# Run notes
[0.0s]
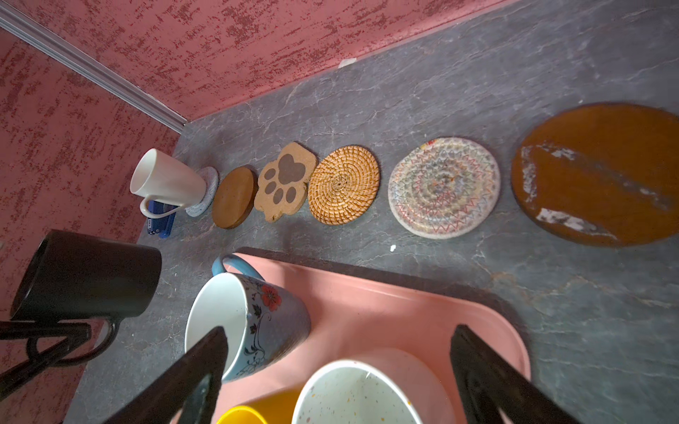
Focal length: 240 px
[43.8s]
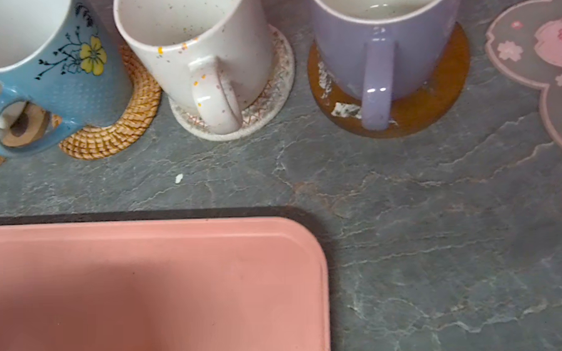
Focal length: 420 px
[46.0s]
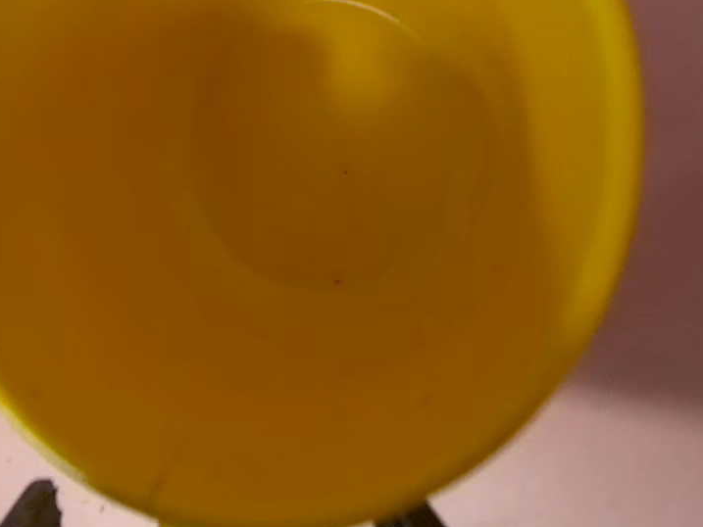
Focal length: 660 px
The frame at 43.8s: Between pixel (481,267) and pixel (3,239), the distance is 351 mm.
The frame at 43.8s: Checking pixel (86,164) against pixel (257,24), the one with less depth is pixel (257,24).
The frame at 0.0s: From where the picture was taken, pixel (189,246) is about 466 mm away.
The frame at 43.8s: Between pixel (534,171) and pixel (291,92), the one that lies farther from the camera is pixel (291,92).
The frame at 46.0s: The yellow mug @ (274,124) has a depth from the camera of 158 mm.
